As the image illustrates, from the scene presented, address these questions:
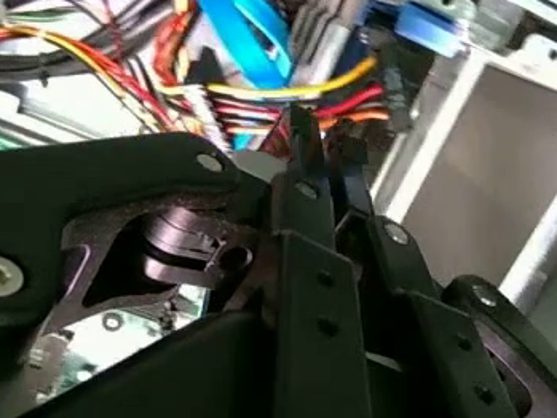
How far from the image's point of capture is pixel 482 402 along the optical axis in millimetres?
83

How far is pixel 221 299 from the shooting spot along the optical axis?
0.391 feet

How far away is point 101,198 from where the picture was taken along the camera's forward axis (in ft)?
0.297

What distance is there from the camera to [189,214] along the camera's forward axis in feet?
0.355

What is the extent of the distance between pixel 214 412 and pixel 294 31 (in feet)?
0.772

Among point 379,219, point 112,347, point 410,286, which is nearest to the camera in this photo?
point 410,286

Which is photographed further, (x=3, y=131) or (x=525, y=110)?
(x=3, y=131)

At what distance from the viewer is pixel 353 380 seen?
77 mm

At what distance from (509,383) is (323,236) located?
0.043 m

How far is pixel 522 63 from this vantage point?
0.611 ft

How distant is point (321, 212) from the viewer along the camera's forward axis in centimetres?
12.1

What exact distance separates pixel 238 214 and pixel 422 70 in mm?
97

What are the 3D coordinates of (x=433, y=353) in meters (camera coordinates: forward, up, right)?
(0.090, -0.020, 0.022)

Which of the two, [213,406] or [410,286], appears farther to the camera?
[410,286]

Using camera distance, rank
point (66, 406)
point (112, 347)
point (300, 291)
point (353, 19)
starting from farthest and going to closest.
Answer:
point (112, 347) > point (353, 19) > point (300, 291) > point (66, 406)

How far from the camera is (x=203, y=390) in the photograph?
76 mm

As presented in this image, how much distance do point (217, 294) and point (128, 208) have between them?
0.031 meters

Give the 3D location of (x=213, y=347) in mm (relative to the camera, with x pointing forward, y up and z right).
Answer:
(83, -18, -9)

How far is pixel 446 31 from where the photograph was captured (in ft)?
0.571

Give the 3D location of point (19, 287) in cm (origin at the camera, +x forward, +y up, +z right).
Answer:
(7.1, -0.9, -2.9)

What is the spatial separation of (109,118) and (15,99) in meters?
0.048

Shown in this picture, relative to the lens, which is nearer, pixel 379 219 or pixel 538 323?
pixel 379 219

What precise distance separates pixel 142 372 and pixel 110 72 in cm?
21.6
